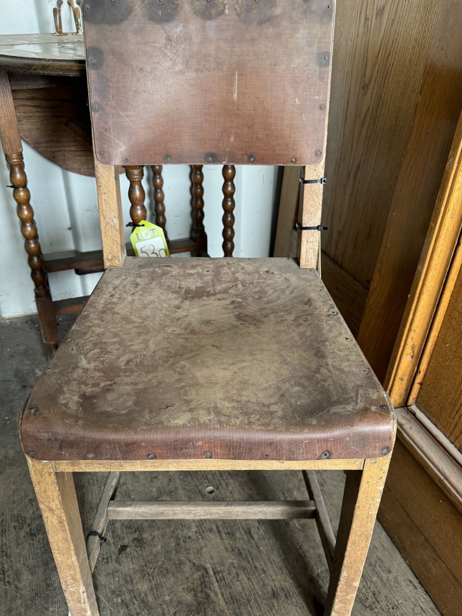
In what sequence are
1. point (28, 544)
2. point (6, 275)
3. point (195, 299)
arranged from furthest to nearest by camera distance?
point (6, 275), point (28, 544), point (195, 299)

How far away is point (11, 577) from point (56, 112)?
3.62ft

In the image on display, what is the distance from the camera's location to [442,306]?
35.3 inches

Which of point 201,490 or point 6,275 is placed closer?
point 201,490

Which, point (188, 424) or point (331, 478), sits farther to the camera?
point (331, 478)

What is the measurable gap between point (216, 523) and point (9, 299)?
1140mm

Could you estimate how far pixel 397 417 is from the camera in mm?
991

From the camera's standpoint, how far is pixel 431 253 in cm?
86

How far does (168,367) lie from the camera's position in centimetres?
68

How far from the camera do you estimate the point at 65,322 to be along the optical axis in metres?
1.81

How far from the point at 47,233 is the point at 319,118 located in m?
1.13

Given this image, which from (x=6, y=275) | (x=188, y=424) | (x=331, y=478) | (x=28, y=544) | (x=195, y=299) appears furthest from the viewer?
(x=6, y=275)

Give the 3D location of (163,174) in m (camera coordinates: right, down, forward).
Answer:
(-0.24, -0.47, 1.75)

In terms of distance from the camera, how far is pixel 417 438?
944 millimetres

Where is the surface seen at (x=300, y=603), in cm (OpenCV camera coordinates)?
(13, 55, 92)

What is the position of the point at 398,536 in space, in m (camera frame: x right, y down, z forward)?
(0.35, 0.47, 1.03)

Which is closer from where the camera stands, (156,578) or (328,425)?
(328,425)

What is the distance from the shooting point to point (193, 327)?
30.5 inches

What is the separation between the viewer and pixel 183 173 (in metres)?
1.78

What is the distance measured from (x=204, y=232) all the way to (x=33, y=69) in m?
0.86

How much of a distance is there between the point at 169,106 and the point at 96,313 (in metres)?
0.40

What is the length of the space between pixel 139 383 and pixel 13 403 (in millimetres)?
924

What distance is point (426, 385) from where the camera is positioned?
3.17 ft
